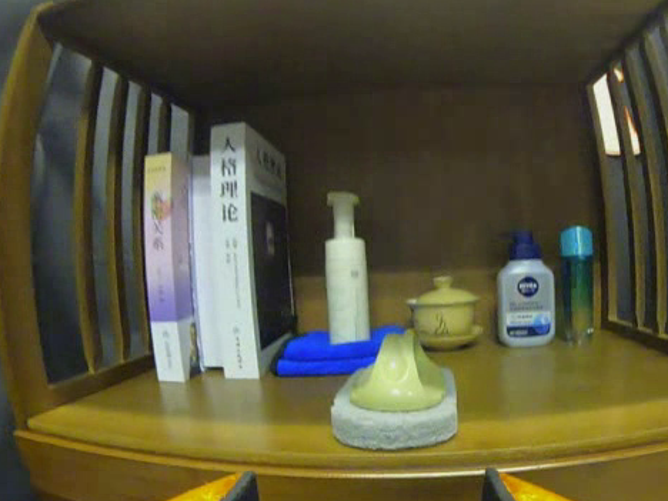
The estimated depth of the lotion bottle at column 524, row 291 from the camera is 18.2 inches.
Measured from the camera, the closer of the folded blue cloth at column 327, row 353 and pixel column 276, row 253 is the folded blue cloth at column 327, row 353.
Checking the white pump bottle at column 344, row 271 against pixel column 86, row 246, the one with less depth is pixel column 86, row 246.
The camera sees the lidded cup at column 446, row 314 at a depth of 18.7 inches.
In the real scene, the white pump bottle at column 344, row 271 and pixel column 171, row 216 are separated by 7.3 inches, point to point.
By my estimate, pixel column 347, row 491 is 8.1 inches from the camera.
Measured from the camera, the farther of pixel column 384, row 177 and pixel column 171, row 216 is pixel column 384, row 177.
Between the lidded cup at column 446, row 314 and the lotion bottle at column 524, row 291, the distance is 3.5 inches.
